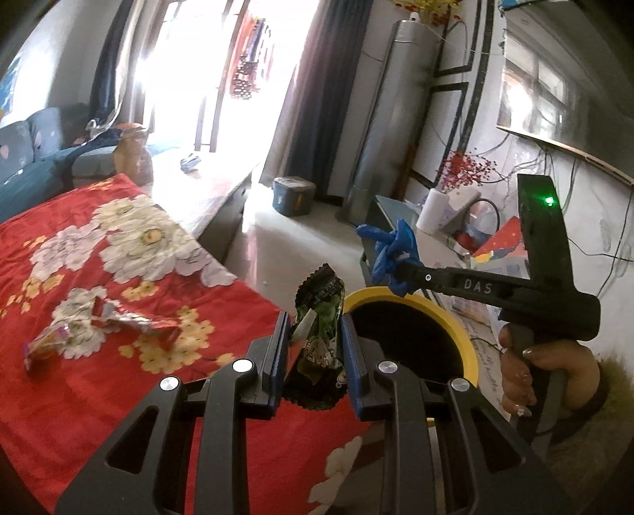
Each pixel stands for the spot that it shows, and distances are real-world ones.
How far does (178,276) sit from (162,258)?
0.134ft

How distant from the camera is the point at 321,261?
1.435m

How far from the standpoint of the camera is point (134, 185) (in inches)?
17.80

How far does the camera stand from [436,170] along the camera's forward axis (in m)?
1.379

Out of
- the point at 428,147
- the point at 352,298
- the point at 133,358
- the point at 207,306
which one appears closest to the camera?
the point at 133,358

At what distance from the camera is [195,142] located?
2.016 m

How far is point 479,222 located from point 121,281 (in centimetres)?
121.4

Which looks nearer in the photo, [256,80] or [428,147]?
[428,147]

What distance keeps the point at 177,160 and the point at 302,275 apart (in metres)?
1.009

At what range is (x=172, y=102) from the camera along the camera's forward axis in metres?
1.808

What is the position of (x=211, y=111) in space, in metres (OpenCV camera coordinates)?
(-1.024, -1.458, 1.911)

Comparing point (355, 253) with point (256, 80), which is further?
point (256, 80)

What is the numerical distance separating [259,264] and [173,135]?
173.0cm

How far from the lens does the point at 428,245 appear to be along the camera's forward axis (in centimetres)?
89.3

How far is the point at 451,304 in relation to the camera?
1.911ft

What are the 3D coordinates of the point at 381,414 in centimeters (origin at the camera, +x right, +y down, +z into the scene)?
(2.1, 4.9, 6.4)

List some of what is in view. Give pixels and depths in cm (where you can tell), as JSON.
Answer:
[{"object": "round yellow-rimmed bin", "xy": [459, 329], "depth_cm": 38.9}, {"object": "torn silver wrapper", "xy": [136, 321], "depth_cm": 17.6}, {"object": "red floral bedspread", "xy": [79, 396]}, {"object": "crumpled green foil snack wrapper", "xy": [317, 340], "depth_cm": 10.8}]

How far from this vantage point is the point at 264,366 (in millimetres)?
80
